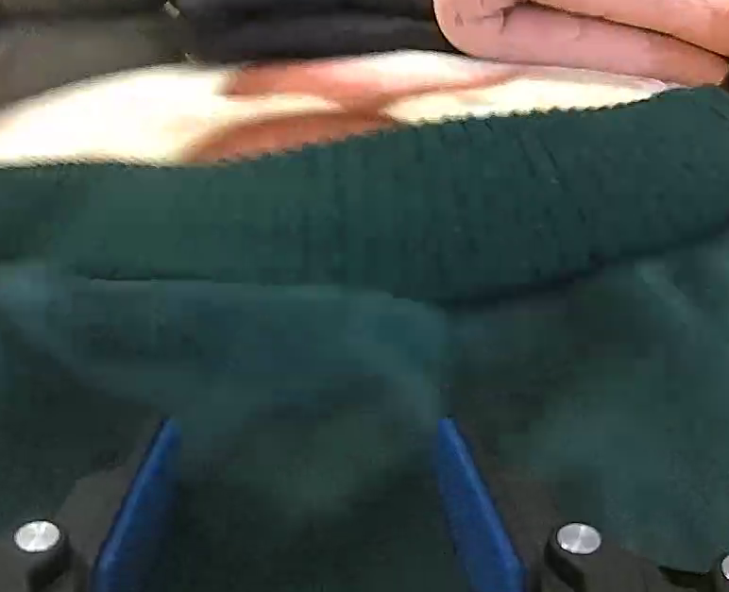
Compare the depth of the surface at (727, 257) and the surface at (296, 122); which is closer to the camera? Return JSON.
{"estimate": "surface at (727, 257)"}

Give the range difference of the surface at (626, 16) relative to the surface at (495, 280). (in cm) Return JSON.
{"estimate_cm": 15.6}

camera distance: the surface at (484, 472) less than the surface at (535, 24)? Return JSON.
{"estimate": true}

